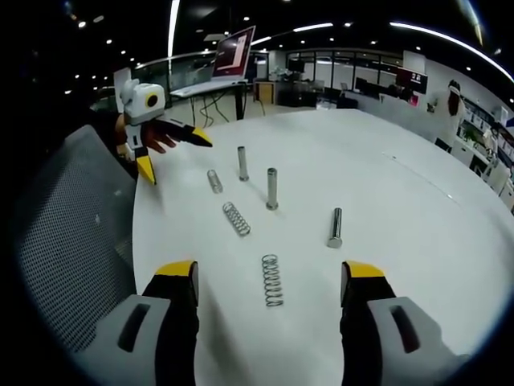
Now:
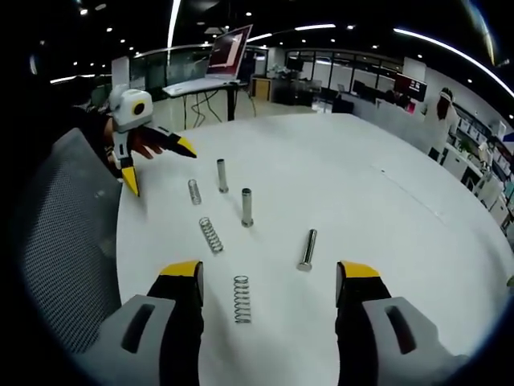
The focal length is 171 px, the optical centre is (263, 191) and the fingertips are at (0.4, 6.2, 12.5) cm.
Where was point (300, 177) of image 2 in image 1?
[317, 164]
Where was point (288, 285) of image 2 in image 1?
[318, 263]
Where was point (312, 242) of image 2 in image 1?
[338, 220]
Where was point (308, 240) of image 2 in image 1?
[334, 218]
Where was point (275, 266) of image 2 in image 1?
[304, 244]
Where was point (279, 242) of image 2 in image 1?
[305, 222]
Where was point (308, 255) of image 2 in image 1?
[337, 232]
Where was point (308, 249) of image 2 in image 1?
[336, 227]
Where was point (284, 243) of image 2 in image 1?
[310, 222]
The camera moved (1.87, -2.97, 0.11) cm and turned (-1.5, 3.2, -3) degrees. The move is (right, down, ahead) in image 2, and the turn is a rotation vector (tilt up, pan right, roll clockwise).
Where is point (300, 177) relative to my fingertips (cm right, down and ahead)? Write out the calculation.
Same point in image 1: (317, 164)
Lens distortion: small
With the camera's turn undone = (317, 164) rotated by (1.5, -3.2, 3) degrees = (308, 162)
Shift in y = 162 - 177 = -15 px
Pixels from centre = 162 - 191 = -29 px
Depth = (focal length · move down - pixels from centre · move ahead) / shift = (171 · (-2.97) - (-29) · 0.11) / (-15) = (-507.87 - (-3.19)) / (-15) = -504.68 / (-15) = 33.6 cm
Right of the camera ≈ 7.5 cm
Down from the camera ≈ -2.8 cm
From the fingertips = (right, down, depth) - fingertips = (7.5, -2.8, 33.6) - (0.4, 6.2, 12.5) = (7.1, -9.0, 21.1) cm
If I closed now, would that point be between the fingertips? no
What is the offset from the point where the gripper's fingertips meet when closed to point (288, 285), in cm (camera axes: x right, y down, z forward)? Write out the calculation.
Same point in image 1: (318, 263)
Lens distortion: too large to triangulate
Depth ≈ 16.5 cm
Right of the camera ≈ 2.8 cm
Down from the camera ≈ 10.3 cm
From the fingertips = (right, down, depth) - fingertips = (2.8, 10.3, 16.5) - (0.4, 6.2, 12.5) = (2.4, 4.1, 4.0) cm
If I closed now, would that point be between the fingertips? no
